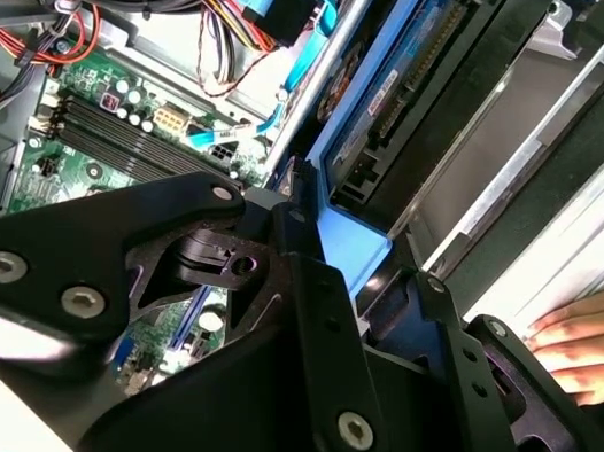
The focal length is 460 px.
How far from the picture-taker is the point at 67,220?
0.08 m

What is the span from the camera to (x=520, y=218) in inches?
6.91

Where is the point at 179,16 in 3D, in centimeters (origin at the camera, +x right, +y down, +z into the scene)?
(-8.1, -13.8, 30.3)

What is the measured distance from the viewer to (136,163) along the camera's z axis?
331 millimetres

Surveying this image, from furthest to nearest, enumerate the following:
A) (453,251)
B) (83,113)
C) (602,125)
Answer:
(83,113)
(453,251)
(602,125)

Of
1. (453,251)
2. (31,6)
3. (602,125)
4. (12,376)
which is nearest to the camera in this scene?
(12,376)

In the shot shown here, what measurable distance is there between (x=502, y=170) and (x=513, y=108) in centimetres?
6.4

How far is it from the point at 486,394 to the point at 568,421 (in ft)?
0.08

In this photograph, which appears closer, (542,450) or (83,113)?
(542,450)

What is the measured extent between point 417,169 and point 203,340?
311 mm

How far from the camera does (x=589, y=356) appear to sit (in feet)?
1.20

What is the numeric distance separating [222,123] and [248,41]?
83mm

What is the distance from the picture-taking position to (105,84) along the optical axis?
31.2 centimetres

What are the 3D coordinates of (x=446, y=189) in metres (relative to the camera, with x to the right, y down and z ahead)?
(0.081, -0.020, 0.254)

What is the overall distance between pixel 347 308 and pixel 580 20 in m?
0.14

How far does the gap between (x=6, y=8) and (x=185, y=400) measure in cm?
25.8

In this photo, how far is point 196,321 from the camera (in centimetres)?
40.3

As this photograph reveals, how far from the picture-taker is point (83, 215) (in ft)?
0.27

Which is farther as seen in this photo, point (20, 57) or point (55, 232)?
point (20, 57)

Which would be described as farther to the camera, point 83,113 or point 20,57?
point 83,113

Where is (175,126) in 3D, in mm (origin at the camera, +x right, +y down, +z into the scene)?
(-87, -68, 315)

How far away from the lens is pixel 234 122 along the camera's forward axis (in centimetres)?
32.9

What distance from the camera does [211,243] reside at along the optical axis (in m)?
0.10
